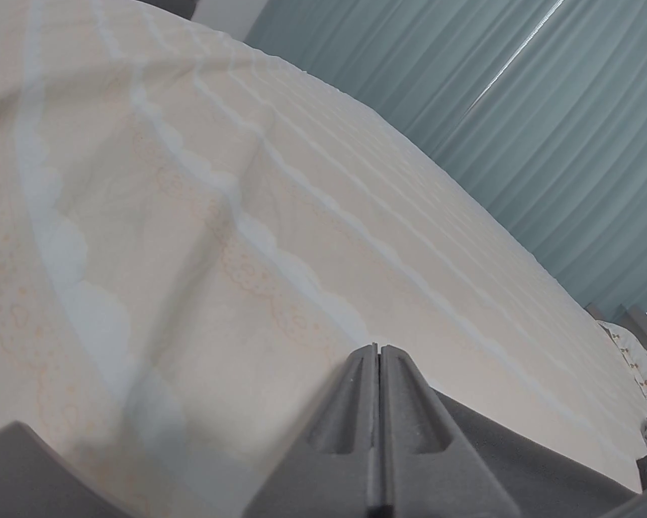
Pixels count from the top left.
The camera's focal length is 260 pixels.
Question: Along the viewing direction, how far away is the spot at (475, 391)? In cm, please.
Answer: 12.1 cm

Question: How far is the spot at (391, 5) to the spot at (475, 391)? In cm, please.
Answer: 173.2 cm

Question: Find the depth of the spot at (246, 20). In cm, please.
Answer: 141.1 cm

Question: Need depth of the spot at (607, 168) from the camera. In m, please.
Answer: 0.758 m

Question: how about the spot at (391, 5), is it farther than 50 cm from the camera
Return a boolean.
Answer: true

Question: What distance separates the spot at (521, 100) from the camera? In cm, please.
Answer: 88.1 cm

